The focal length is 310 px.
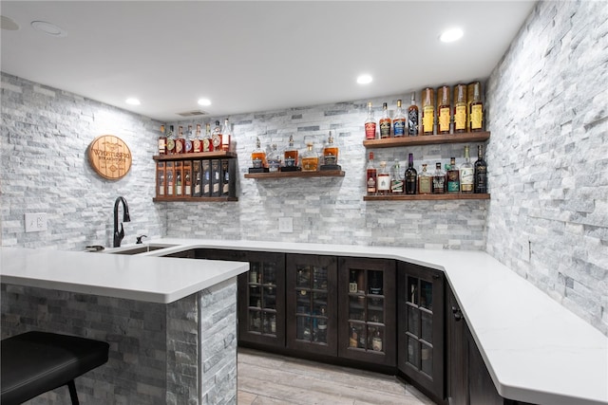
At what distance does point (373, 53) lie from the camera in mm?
2064

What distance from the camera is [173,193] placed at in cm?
359

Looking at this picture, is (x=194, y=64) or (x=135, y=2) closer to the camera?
(x=135, y=2)

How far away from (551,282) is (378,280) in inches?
49.5

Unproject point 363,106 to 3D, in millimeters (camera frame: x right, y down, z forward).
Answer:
(579, -936, 2998)

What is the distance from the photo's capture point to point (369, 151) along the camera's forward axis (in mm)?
2979

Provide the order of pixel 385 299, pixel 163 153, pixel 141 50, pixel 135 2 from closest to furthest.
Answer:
1. pixel 135 2
2. pixel 141 50
3. pixel 385 299
4. pixel 163 153

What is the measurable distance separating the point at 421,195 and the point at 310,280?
3.95 feet

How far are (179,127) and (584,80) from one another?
12.2 ft

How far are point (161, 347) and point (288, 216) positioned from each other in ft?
6.57

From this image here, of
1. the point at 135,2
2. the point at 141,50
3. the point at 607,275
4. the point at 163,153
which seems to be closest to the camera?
the point at 607,275

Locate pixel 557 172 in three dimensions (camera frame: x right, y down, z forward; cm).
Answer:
(110, -13, 133)

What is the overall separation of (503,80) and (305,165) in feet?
5.65

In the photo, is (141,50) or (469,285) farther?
(141,50)

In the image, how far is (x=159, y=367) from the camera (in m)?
1.42

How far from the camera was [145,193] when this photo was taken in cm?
356

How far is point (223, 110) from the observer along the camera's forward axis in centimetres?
336

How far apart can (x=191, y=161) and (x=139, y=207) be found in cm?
77

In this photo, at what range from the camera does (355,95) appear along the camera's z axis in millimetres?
2881

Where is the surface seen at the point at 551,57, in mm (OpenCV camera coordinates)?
(1112, -653, 1381)

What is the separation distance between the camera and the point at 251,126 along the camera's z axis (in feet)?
11.3

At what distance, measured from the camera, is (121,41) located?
6.20ft

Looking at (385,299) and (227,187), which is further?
(227,187)
